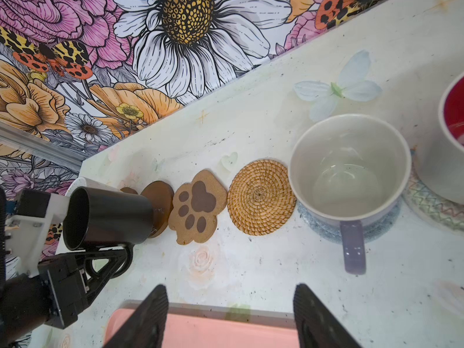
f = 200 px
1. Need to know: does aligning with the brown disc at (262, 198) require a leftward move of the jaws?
nope
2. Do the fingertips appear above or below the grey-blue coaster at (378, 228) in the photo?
below
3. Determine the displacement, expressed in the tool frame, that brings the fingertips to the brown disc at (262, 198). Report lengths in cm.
4.9 cm to the right / 5.9 cm down / 18.0 cm forward
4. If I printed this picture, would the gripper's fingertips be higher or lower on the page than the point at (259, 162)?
lower
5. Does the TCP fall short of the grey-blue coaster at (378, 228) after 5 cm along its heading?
yep
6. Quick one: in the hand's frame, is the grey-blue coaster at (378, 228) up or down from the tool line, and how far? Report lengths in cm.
4.3 cm down
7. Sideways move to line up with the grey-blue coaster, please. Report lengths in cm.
15.7 cm to the right
